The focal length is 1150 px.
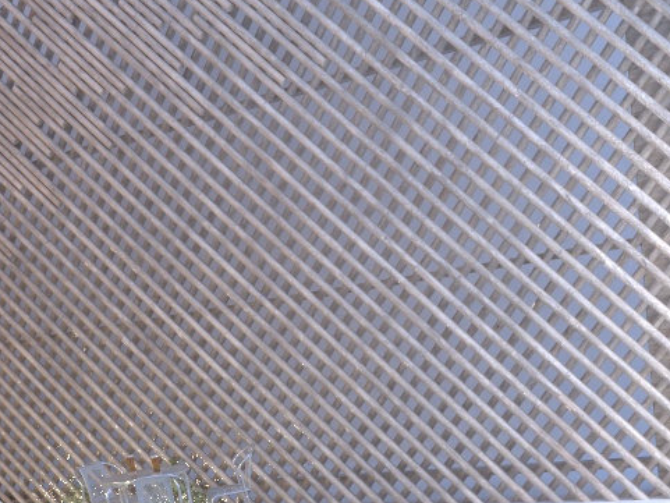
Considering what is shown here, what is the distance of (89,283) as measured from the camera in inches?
219

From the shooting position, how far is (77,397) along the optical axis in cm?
574

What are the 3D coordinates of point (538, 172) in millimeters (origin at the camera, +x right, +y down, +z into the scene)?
(720, -255, 4355)

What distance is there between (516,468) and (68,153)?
2607mm

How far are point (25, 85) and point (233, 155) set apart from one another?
3.93 ft

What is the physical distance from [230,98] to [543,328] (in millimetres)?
1631

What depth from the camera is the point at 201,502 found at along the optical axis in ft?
17.0

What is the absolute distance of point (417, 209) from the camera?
4628 mm

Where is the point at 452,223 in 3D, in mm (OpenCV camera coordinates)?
(445, -87, 4615)

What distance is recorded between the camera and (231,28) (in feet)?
16.6

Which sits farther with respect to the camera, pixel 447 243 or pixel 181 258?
pixel 181 258

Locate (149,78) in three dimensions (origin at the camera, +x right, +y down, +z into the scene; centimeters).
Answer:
(-77, -67, 529)

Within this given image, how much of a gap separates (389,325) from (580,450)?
0.92 metres

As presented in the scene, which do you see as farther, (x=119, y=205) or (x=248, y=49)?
(x=119, y=205)

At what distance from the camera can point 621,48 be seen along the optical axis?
4193mm

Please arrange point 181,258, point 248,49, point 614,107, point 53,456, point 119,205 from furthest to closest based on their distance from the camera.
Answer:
point 181,258 > point 53,456 > point 119,205 > point 248,49 > point 614,107

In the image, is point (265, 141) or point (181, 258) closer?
point (265, 141)

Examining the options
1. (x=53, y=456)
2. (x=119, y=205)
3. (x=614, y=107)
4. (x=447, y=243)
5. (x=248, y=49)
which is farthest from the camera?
(x=53, y=456)

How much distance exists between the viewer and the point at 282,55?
649 centimetres

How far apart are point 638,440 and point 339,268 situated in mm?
1437

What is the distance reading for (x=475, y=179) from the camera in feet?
14.7

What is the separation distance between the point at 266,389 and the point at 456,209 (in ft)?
3.74

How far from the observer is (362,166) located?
15.6ft
